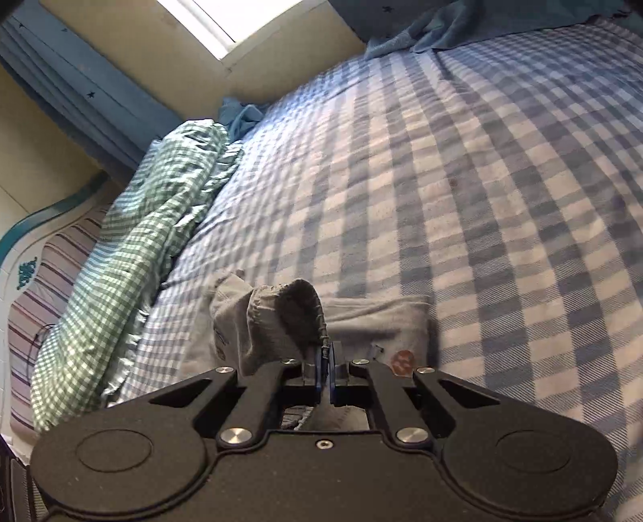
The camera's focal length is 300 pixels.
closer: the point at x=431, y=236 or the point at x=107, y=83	point at x=431, y=236
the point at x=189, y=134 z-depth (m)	0.67
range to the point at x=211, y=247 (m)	0.53
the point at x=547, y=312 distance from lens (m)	0.16
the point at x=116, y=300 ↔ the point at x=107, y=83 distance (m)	1.02
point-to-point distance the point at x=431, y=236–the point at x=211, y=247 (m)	0.41
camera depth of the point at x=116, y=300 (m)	0.50
